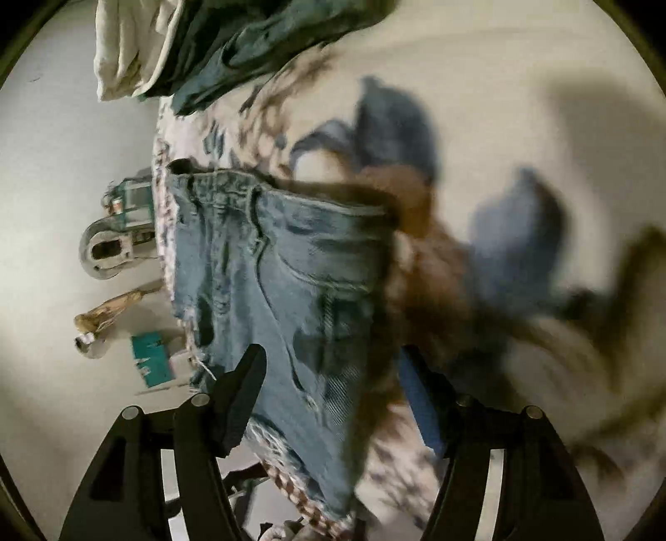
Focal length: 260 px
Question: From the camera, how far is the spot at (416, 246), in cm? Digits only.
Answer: 9.4

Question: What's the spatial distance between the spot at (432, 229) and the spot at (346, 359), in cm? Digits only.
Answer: 6.7

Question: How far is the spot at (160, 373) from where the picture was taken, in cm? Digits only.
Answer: 184.6

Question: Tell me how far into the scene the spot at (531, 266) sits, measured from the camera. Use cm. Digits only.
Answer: 6.2

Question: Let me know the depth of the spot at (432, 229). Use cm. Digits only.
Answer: 8.7

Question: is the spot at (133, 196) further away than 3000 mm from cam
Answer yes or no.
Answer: No.

